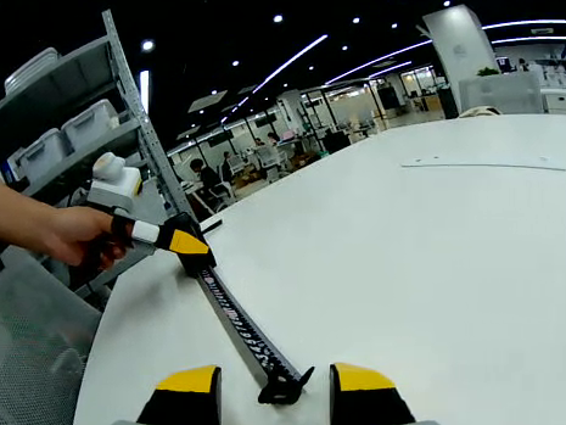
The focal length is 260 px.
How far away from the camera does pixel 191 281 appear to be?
12.53 inches

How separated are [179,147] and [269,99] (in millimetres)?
2303

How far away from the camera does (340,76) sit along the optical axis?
5281 millimetres

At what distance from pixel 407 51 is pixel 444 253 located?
6.491 metres

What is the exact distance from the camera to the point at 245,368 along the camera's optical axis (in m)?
0.142

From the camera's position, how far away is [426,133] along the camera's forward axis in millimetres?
655

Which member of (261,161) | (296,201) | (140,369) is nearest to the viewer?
(140,369)

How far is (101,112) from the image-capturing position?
0.995 metres

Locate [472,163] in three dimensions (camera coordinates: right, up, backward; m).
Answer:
(0.285, 0.083, -0.308)

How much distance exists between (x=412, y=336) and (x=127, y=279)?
56.6cm

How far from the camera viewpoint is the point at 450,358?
9.1 centimetres

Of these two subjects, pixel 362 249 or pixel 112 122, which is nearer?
pixel 362 249

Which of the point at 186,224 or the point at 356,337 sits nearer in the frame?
the point at 356,337

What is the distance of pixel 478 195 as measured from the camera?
22.0 cm

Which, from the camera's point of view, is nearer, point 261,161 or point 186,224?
point 186,224

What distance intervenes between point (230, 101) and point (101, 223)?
580.7cm

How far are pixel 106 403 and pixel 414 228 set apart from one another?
1.065 feet

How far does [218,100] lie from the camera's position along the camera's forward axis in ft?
17.448

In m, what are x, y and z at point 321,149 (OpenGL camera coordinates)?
(0.808, 1.331, -5.234)

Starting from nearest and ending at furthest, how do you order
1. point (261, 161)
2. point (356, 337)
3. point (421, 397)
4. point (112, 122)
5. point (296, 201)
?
point (421, 397) < point (356, 337) < point (296, 201) < point (112, 122) < point (261, 161)

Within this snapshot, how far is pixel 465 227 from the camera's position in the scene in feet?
0.604

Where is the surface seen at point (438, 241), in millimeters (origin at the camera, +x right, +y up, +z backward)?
(130, -21, -185)
